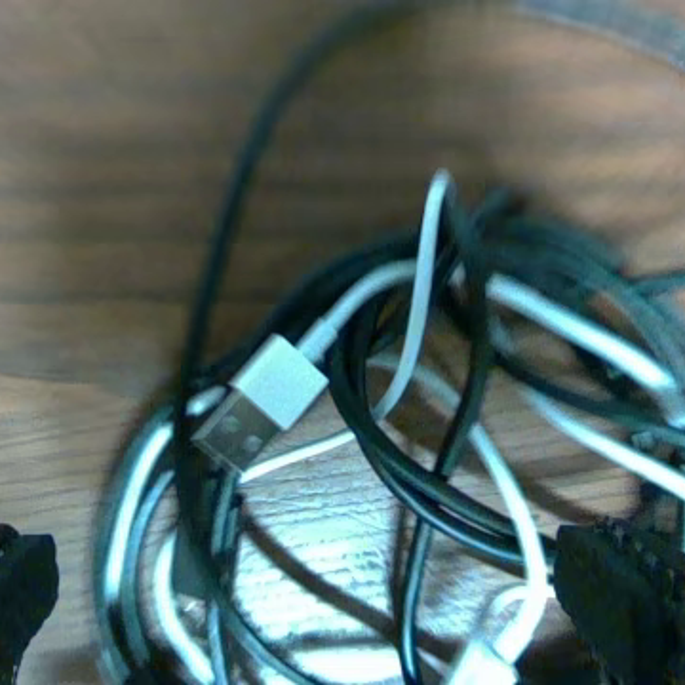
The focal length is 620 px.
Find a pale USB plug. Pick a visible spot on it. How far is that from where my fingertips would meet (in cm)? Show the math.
Where the fingertips would meet: at (301, 562), depth ~ 9.5 cm
Pale USB plug: at (278, 383), depth ~ 12.9 cm
Forward = object depth - fingertip depth = 12.9 - 9.5 = 3.4 cm
Right of the fingertips ~ -0.5 cm
Down from the fingertips ~ -2.5 cm
Straight-line distance = sqrt(forward**2 + right**2 + down**2) = sqrt(3.4**2 + (-0.5)**2 + (-2.5)**2) = 4.2 cm
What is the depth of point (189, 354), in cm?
14.5
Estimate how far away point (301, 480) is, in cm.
14.9
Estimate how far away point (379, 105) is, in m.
0.15
